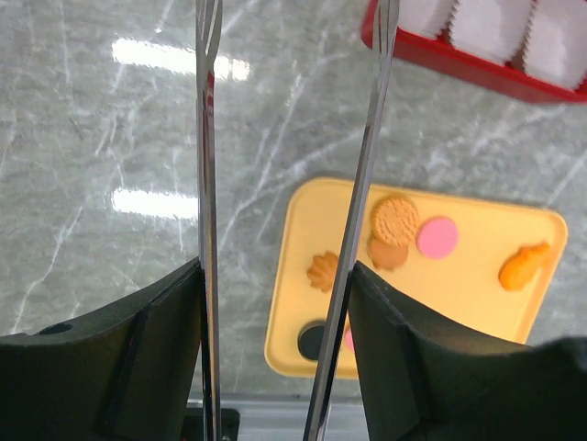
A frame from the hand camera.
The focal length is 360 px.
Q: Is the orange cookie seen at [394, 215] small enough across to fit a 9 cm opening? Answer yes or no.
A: Yes
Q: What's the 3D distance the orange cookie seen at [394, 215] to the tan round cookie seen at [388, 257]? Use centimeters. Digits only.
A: 4.3
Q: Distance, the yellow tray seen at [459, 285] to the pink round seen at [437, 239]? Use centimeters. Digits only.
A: 7.0
